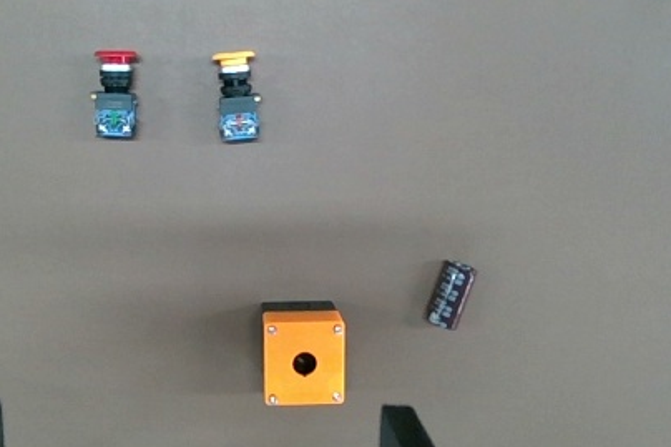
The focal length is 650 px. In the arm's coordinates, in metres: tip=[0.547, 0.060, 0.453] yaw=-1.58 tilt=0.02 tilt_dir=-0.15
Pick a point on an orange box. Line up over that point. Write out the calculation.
Orange box: pixel (304, 333)
Spot straight below the gripper: (223, 203)
Error right in the image ≈ 0.072 m
Error up in the image ≈ -0.110 m
Image right, in the arm's axes = (cos(yaw), sin(yaw)) = (cos(-1.58), sin(-1.58)) = (-0.009, -1.000)
Image up, in the arm's axes = (-sin(yaw), cos(yaw)) = (1.000, -0.009)
Move = error right × image right + error up × image up = 0.072 × (-0.009, -1.000) + (-0.110) × (1.000, -0.009) = (-0.111, -0.071) m
New position = tip + move = (0.547, 0.060) + (-0.111, -0.071) = (0.436, -0.011) m
Distance to move = √((-0.111)² + (-0.071)²) = 0.132 m
Already lined up (within 0.02 m)? 0.132 ≥ 0.02, so no
